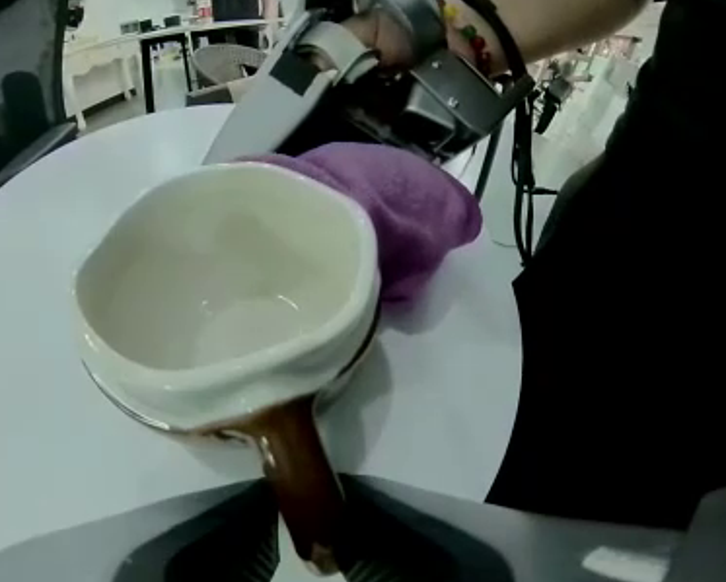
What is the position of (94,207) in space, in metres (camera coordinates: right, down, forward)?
(-0.217, -0.080, 0.183)

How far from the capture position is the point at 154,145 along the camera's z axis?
257 millimetres

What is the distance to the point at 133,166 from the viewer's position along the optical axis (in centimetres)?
22.8

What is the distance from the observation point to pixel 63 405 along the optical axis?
0.091m

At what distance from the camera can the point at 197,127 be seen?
0.951 ft

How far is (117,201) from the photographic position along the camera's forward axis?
193 millimetres

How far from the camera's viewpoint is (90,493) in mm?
73

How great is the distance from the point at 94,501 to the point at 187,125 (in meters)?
0.373

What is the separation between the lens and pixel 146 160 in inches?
9.32

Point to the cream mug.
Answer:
(222, 296)

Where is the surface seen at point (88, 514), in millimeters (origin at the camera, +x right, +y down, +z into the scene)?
(-116, 95, 70)

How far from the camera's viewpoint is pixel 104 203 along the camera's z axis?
0.617 feet

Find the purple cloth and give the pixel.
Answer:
(401, 207)
